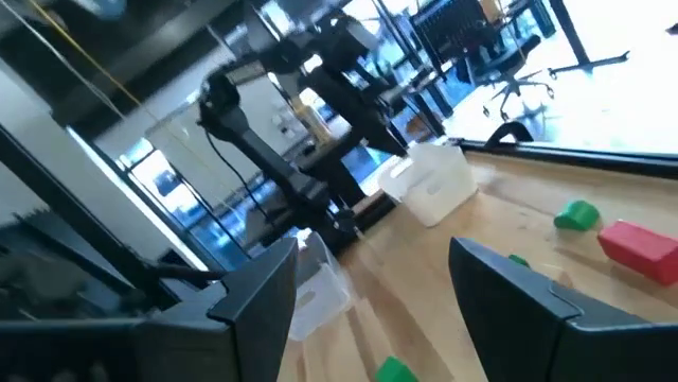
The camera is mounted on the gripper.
Operator: Tool tip moves 21 centimetres along its heading. Still short of the green block @ (577, 218) afterwards?
Robot: yes
Operator: teleop check: sideways distance from claw to the green block @ (577, 218)? [cm] Round it. Spell it out.
Robot: right: twenty-six centimetres
